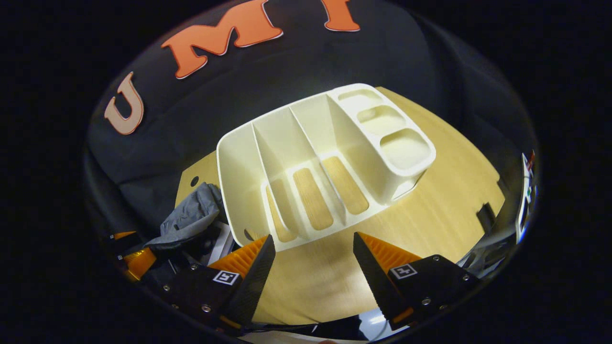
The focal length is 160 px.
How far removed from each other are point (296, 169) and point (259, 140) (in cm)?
14.5

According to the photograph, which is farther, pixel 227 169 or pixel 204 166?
pixel 204 166

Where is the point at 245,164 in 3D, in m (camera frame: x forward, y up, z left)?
(0.332, 0.029, 0.143)

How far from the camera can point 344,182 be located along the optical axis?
0.35 meters

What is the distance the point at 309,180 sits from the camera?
371 millimetres

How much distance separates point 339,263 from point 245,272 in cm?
24.3

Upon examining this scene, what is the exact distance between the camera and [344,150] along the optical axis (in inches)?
13.78

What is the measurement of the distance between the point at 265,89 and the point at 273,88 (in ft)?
0.10

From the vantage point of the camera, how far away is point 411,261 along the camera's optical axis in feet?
0.24

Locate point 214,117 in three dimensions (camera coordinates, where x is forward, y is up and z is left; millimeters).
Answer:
(461, 250, 353)

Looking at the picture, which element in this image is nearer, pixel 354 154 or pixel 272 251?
pixel 272 251

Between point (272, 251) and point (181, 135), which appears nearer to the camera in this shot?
point (272, 251)

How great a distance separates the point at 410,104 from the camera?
44.4 centimetres

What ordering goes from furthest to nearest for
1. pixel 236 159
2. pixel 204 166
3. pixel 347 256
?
pixel 204 166, pixel 236 159, pixel 347 256

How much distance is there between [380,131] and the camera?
207mm

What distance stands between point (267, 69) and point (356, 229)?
57.1 cm

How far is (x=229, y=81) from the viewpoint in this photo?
35.4 cm

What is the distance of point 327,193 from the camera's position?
343mm

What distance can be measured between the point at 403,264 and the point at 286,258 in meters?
0.28

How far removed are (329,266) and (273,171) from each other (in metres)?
0.25

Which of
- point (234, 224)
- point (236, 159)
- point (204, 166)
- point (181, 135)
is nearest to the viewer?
point (234, 224)

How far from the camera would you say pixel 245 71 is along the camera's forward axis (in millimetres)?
344

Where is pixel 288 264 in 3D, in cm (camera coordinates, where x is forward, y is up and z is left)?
(27.9, -21.9, 4.2)
